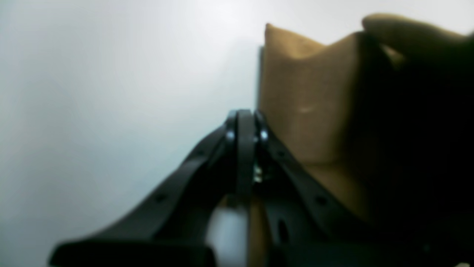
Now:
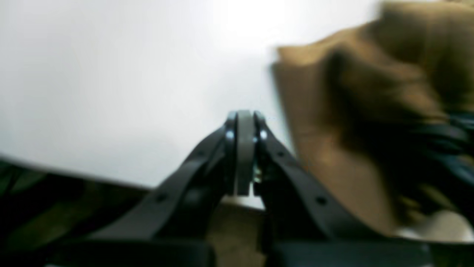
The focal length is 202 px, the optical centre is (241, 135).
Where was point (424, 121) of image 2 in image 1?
moved
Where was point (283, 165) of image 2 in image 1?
on the gripper
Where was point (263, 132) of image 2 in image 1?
on the gripper
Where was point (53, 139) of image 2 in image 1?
out of view
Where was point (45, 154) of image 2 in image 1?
out of view
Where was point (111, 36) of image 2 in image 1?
out of view
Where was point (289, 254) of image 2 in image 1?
on the gripper
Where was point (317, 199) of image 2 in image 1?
on the gripper
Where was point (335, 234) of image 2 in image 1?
on the gripper
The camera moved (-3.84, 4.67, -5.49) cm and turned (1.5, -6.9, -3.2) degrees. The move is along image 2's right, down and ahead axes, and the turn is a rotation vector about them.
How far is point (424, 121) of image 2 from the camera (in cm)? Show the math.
Same point in image 1: it moved, so can't triangulate
Depth ≈ 14.6 cm
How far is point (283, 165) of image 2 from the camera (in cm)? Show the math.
Same point in image 1: it moves with the camera, so can't triangulate
Depth ≈ 7.8 cm
